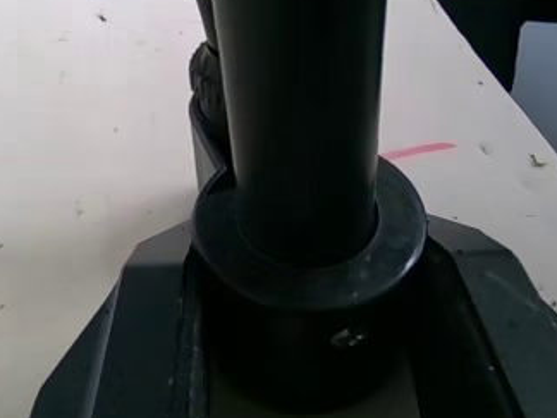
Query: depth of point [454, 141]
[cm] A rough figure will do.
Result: 14
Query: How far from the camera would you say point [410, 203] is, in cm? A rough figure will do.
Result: 8
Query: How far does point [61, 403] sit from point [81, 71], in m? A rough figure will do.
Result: 0.10
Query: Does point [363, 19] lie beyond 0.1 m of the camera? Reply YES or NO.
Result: NO.
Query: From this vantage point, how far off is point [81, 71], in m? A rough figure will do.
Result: 0.15
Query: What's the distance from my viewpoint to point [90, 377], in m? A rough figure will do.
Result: 0.07
